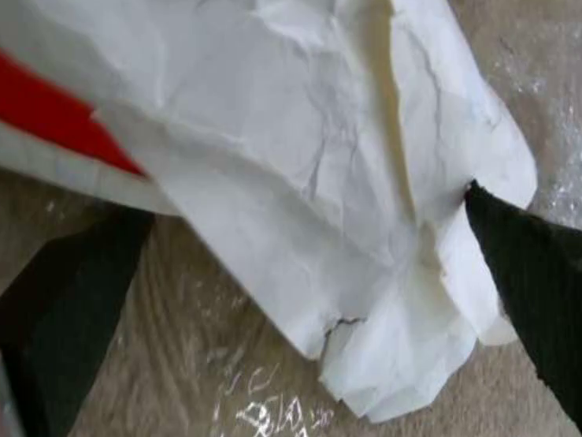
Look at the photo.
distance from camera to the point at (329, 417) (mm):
148
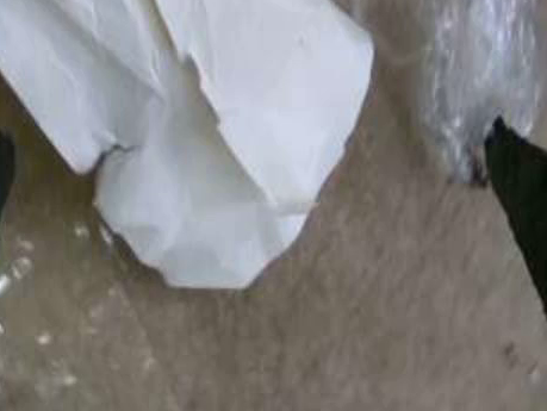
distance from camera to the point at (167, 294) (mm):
220
